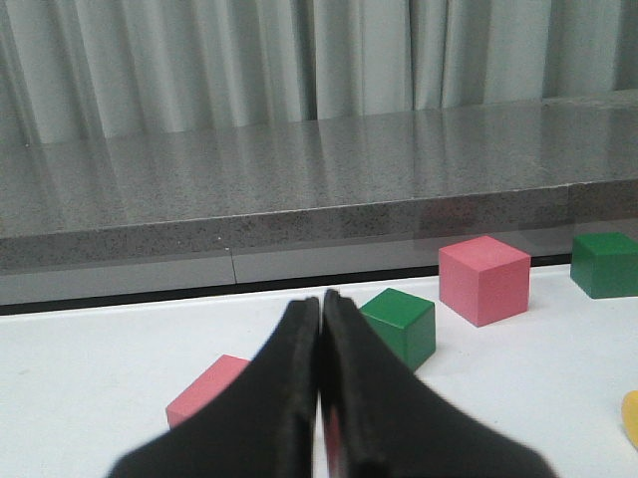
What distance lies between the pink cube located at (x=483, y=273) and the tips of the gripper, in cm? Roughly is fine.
roughly 36 centimeters
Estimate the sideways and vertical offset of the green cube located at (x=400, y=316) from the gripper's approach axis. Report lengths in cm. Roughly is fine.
In the gripper's frame, pointing the fingers straight at the green cube located at (x=400, y=316) calls for a shift of 7 centimeters right and 14 centimeters down.
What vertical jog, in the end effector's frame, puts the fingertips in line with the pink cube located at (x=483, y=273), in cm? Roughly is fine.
The gripper's vertical error to the pink cube located at (x=483, y=273), expressed in its own frame, is 13 centimeters down.
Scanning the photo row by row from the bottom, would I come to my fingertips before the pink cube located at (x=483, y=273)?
Yes.
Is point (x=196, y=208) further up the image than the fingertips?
Yes.
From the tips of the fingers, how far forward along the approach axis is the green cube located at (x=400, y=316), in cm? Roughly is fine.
I'd say 25 centimeters.
